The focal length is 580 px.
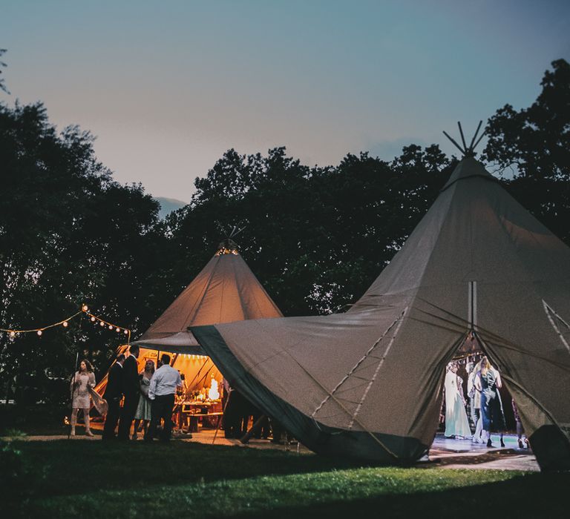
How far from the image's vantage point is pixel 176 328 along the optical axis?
650 inches

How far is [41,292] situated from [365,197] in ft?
52.8

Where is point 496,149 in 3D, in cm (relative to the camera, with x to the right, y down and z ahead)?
(838, -436, 2312)

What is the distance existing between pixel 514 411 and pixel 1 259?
15.5 metres

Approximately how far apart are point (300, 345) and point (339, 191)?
69.9ft

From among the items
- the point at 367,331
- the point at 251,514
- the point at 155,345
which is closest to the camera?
the point at 251,514

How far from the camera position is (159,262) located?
30797 millimetres

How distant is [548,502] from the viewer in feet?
17.7

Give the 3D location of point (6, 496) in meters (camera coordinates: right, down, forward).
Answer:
(-2.30, 1.96, 4.83)

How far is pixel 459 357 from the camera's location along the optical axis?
14562 mm

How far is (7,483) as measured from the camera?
488 centimetres

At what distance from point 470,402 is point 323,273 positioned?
1369 centimetres

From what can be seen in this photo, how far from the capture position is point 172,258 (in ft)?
102

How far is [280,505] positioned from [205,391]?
509 inches

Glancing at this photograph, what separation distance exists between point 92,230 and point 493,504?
2749 centimetres

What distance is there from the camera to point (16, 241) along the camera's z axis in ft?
43.1

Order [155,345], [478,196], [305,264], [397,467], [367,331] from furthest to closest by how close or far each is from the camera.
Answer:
[305,264] → [155,345] → [478,196] → [367,331] → [397,467]

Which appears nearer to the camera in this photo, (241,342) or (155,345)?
(241,342)

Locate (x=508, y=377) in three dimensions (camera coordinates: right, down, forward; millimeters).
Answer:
(3140, 1661, 8203)

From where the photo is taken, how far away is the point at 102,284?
2341cm

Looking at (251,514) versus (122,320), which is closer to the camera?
(251,514)

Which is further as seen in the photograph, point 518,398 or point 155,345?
point 155,345

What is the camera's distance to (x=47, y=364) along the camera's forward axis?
21.0 metres
